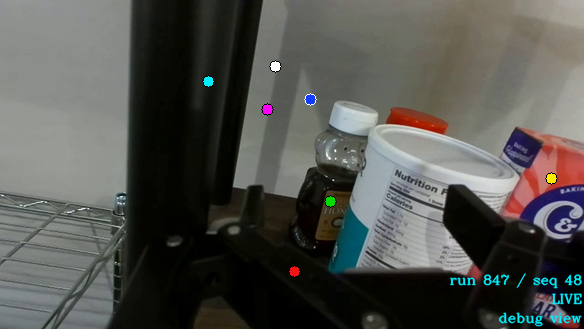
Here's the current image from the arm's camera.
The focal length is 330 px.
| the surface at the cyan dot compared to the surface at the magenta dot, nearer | the surface at the cyan dot |
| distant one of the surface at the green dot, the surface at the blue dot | the surface at the blue dot |
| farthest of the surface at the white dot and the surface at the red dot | the surface at the white dot |
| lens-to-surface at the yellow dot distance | 8.7 in |
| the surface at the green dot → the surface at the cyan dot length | 8.3 in |
